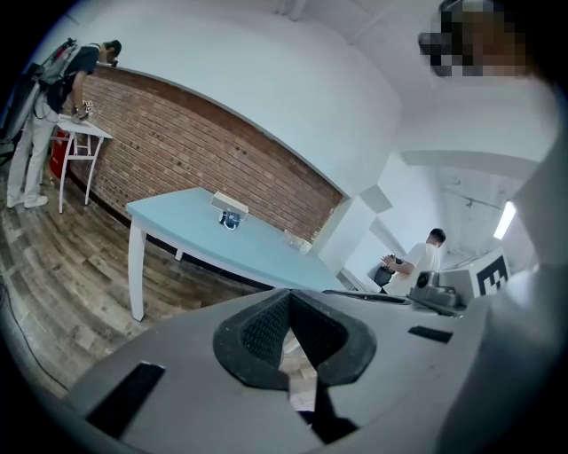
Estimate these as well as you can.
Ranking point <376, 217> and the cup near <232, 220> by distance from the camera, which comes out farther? My answer is point <376, 217>.
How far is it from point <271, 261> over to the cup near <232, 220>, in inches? I get 10.9 in.
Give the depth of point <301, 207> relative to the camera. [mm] Roughly 1293 mm.
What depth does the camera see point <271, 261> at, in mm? I'd say 600 mm.
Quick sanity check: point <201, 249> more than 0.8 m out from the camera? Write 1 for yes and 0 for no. 0
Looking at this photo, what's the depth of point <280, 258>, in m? Estimated at 0.682 m.
